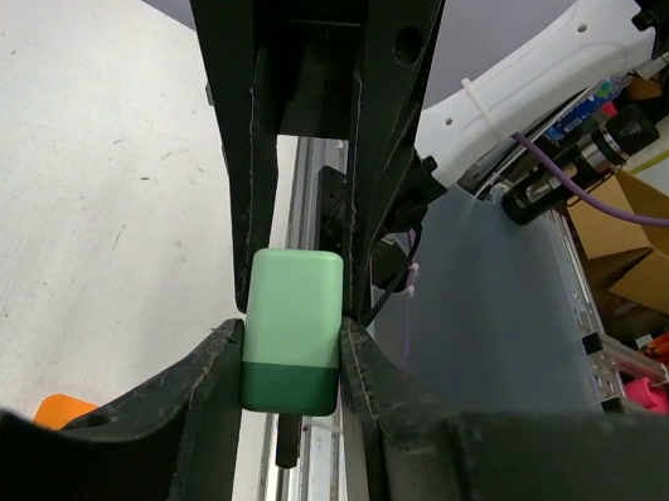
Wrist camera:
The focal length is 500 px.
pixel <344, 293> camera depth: 0.145 m.
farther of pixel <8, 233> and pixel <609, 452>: Pixel <8, 233>.
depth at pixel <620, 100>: 0.757 m.
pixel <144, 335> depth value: 0.376 m.
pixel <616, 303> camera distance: 1.134 m.
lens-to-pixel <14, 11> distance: 0.478 m.
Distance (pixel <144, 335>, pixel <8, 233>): 0.126 m.
